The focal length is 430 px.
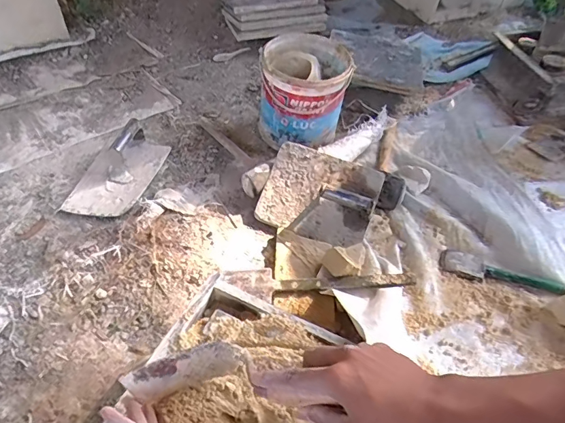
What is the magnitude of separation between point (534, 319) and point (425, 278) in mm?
188

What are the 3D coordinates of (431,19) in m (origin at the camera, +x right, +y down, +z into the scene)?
(0.470, -0.604, 1.340)

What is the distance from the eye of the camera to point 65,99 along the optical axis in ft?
3.43

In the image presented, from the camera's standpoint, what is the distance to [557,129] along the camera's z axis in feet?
3.56

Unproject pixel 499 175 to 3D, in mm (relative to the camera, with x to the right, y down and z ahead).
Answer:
(477, -78, 935)

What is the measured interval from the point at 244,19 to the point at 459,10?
0.72 meters

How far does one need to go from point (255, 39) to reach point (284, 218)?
605 millimetres

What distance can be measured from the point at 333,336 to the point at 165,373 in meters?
0.21

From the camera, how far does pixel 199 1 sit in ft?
4.37

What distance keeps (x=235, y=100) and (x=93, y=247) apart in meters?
0.50

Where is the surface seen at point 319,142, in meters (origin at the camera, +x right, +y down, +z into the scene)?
(0.080, -0.149, 0.919)

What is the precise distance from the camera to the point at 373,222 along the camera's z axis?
80.8cm

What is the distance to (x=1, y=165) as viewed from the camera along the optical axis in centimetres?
88.2

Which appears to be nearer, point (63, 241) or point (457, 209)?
point (63, 241)

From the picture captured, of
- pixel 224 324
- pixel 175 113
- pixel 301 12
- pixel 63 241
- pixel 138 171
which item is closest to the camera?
pixel 224 324

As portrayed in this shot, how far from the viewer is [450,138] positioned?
1.01 m

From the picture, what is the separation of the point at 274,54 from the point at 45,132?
54.0 cm

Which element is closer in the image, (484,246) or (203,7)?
(484,246)

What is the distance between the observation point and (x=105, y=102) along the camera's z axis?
1.03 metres

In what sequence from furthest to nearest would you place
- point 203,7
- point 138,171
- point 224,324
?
point 203,7 → point 138,171 → point 224,324

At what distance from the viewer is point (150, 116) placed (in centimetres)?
101.0

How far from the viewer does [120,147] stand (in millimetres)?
831

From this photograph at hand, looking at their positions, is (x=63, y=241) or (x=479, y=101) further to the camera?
(x=479, y=101)
